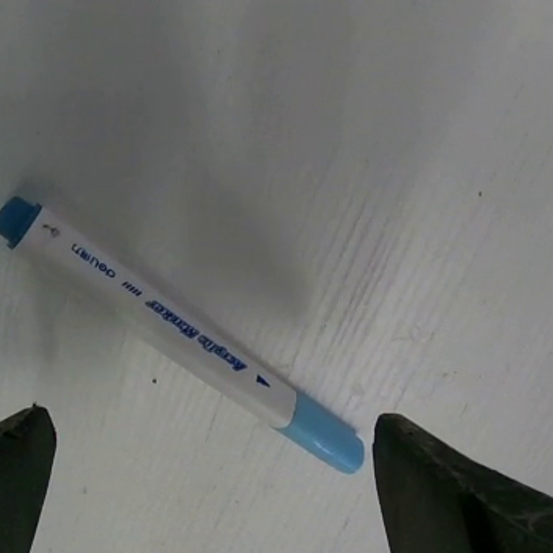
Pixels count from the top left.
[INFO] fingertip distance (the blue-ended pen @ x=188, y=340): 2.2 centimeters
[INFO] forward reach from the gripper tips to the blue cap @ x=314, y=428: 1.3 centimeters
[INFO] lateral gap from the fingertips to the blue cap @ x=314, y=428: 2.9 centimeters right
